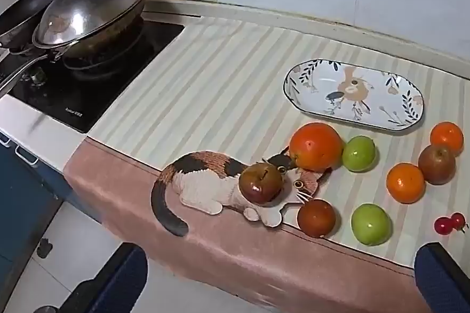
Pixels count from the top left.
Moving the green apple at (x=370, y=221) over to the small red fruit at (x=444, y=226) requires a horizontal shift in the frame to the right.
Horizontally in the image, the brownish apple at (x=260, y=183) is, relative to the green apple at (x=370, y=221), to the left.
